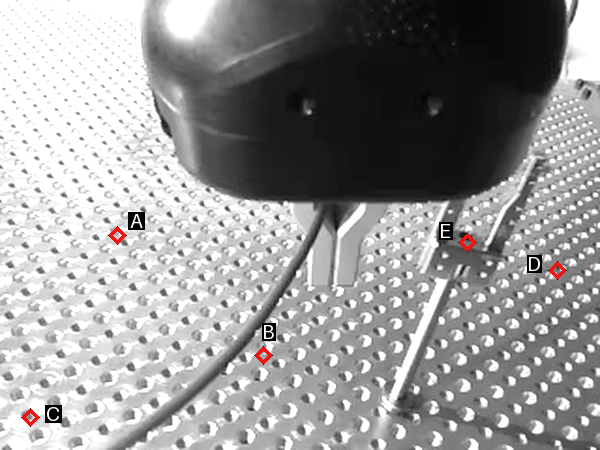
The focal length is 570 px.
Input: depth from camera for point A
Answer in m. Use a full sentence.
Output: The range from the camera to point A is 0.403 m.
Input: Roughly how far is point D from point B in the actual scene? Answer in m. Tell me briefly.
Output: Straight-line distance, point D to point B: 0.246 m.
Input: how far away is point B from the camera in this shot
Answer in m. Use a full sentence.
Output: In camera coordinates, point B has a depth of 0.336 m.
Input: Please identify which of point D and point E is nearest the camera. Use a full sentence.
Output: Of point D and point E, the shallower in depth is point E.
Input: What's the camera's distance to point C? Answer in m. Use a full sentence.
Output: Along the camera's viewing axis, point C is 0.289 m out.
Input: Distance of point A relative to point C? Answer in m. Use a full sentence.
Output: The estimated distance from point A to point C is 0.147 m.
